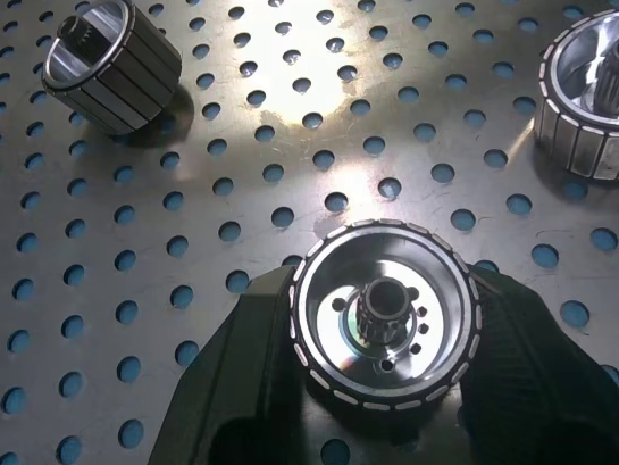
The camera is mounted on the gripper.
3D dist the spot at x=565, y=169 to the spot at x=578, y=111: 0.018 m
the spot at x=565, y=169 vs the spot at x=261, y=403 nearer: The spot at x=261, y=403
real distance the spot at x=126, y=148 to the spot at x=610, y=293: 0.140 m
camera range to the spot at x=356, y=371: 0.089 m
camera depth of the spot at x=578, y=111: 0.102 m
